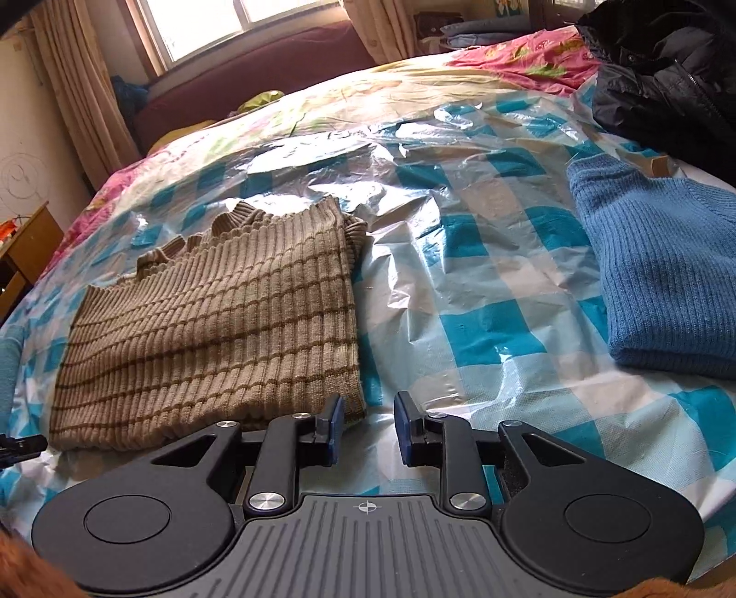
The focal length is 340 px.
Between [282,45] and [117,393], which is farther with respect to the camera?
[282,45]

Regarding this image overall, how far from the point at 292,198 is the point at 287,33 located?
2.011 metres

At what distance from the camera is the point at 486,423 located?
0.472 ft

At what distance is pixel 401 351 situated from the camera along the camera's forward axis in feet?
0.668

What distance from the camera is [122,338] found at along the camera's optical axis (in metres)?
0.265

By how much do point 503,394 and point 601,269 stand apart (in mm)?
146

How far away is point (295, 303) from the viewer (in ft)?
0.825

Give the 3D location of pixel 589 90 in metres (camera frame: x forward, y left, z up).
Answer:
(0.445, -0.420, 0.435)

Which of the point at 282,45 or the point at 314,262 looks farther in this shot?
the point at 282,45

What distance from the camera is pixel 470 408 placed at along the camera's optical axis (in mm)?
157

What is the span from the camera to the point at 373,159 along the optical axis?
40.2 cm

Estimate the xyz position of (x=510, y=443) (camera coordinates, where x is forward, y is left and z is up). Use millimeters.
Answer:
(75, -35, -31)

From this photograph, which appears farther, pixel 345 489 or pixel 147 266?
pixel 147 266

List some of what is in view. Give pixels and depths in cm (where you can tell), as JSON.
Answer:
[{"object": "folded blue knit", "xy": [667, 276]}, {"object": "black jacket", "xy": [667, 78]}, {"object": "plastic sheet", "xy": [483, 299], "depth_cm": 22.7}, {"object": "floral bedcover", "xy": [520, 55], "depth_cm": 59.9}]

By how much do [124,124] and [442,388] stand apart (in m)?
2.612

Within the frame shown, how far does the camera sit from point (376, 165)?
0.393 m

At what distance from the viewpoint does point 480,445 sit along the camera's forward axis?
0.277 feet

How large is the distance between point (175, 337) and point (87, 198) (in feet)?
8.447
